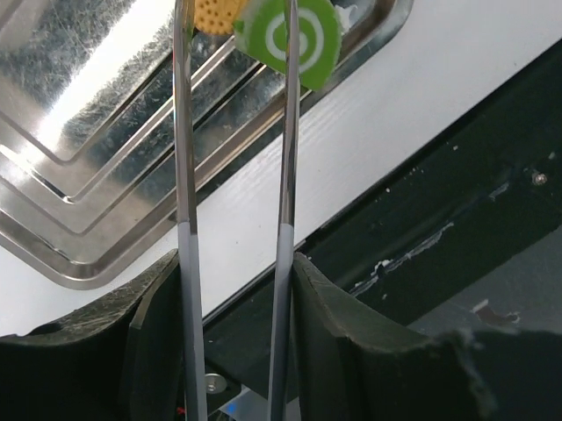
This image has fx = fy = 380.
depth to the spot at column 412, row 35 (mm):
257
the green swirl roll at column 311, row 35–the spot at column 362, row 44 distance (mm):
49
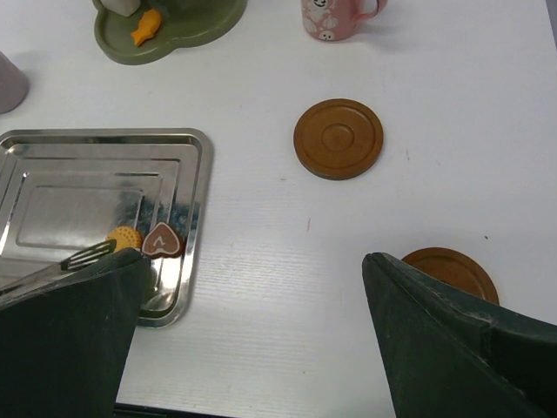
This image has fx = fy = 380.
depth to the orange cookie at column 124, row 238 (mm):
457
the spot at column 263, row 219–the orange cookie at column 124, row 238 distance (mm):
174
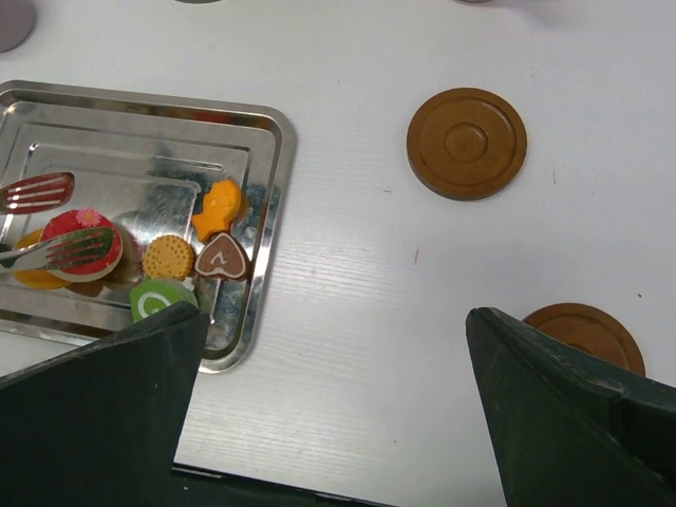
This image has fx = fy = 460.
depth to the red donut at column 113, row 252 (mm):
422
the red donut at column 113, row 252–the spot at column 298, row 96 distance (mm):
234
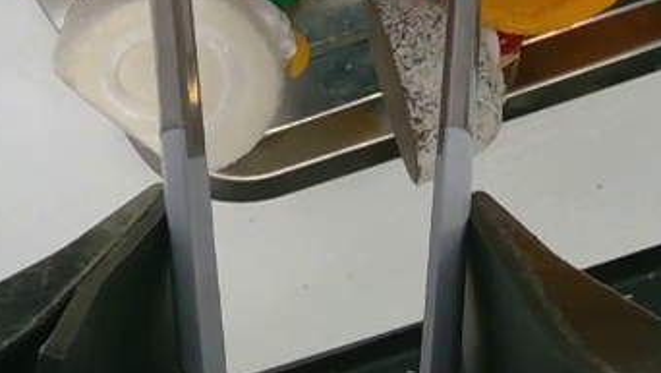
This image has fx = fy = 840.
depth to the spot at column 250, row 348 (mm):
353
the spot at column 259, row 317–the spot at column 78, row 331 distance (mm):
259
